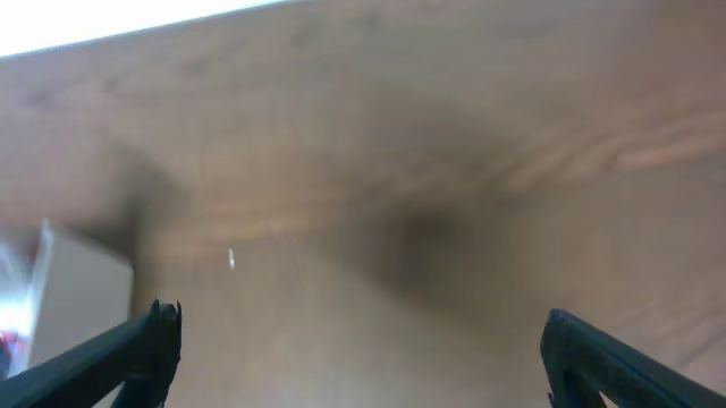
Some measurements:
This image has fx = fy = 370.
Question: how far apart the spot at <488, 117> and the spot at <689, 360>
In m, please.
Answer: 0.252

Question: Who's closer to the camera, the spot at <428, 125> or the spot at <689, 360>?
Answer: spot at <689, 360>

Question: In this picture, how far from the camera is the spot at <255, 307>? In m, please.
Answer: 0.307

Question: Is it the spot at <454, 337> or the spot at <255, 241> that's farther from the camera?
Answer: spot at <255, 241>

